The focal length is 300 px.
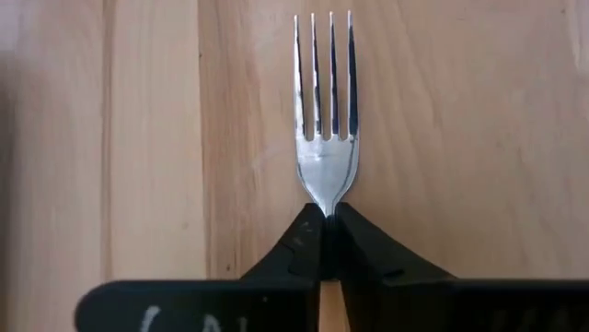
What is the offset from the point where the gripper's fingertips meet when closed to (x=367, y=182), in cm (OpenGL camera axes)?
(1.6, 1.4, 0.0)

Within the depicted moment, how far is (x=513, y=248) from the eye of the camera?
0.336 ft

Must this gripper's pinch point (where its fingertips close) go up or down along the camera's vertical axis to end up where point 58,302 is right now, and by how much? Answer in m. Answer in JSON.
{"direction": "down", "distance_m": 0.039}

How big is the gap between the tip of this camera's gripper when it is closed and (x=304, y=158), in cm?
2.5

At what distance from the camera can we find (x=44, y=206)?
13.3cm

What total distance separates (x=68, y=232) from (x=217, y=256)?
2.77 inches

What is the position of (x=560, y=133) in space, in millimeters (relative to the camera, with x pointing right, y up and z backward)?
(94, 13, -105)

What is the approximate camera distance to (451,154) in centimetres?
10.7

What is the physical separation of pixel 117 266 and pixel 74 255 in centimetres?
2.2

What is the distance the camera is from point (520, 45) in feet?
0.359

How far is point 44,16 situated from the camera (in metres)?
0.143

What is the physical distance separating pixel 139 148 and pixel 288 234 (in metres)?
0.087

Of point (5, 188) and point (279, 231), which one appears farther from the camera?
point (5, 188)

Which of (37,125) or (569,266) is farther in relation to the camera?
(37,125)

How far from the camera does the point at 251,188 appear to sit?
119mm

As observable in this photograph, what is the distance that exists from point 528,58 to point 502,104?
0.020m

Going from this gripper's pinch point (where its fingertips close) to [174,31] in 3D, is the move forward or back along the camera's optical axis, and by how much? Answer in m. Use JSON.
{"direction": "forward", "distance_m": 0.022}

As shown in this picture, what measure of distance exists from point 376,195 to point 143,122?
103 mm

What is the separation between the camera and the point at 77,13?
14.0 centimetres

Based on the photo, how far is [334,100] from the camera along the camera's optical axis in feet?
0.377

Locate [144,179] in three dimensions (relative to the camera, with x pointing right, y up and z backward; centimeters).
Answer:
(-6.6, -0.4, -12.7)

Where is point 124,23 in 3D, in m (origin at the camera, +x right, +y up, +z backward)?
(-0.079, 0.067, -0.136)

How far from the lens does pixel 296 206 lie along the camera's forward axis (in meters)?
0.114

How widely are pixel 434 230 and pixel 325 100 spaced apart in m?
0.062
